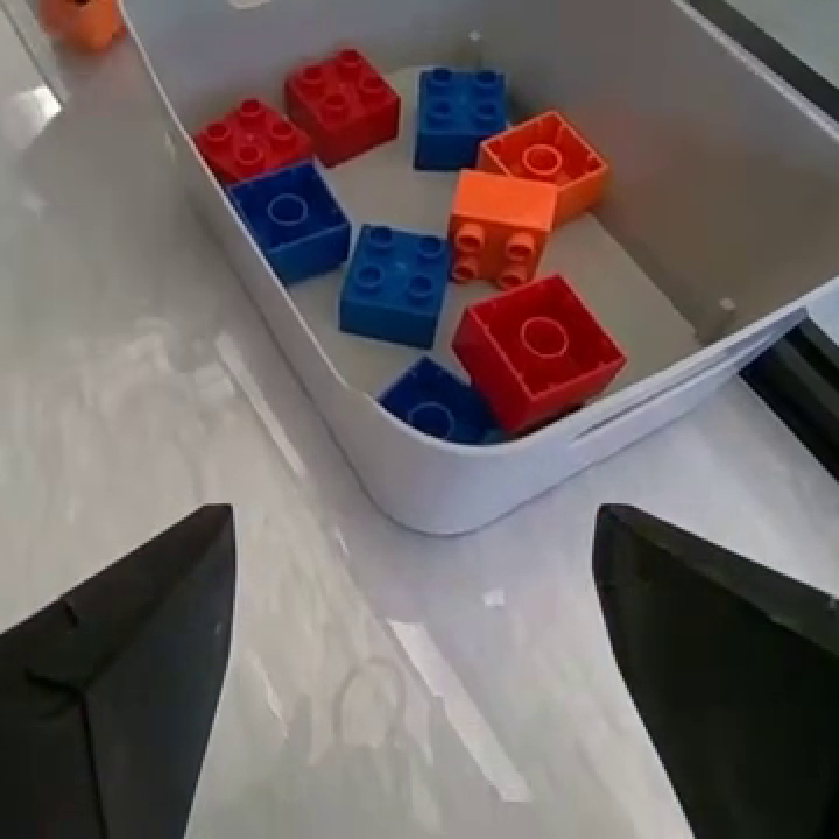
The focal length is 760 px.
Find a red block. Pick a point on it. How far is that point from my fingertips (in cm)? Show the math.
Where the fingertips would meet: pixel (409, 548), depth ≈ 10.9 cm
Red block: pixel (339, 92), depth ≈ 27.4 cm
Forward = object depth − fingertip depth = 27.4 − 10.9 = 16.5 cm
Right of the fingertips ≈ -0.9 cm
Down from the fingertips ≈ -13.7 cm
Distance = √(forward² + right² + down²) = √(16.5² + (-0.9)² + (-13.7)²) = 21.5 cm
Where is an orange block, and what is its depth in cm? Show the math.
Location: (504, 206)
Edges: (491, 277), (509, 179)
Apparent size = √((509 − 491)² + (277 − 179)²) = 100 px
Real size ≈ 3.2 cm
Distance from the camera = focal length × real size ÷ apparent size = 760 × 3.2 ÷ 100 = 24.3 cm
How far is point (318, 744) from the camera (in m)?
0.201
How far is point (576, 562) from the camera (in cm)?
22.2
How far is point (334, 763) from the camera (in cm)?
19.9
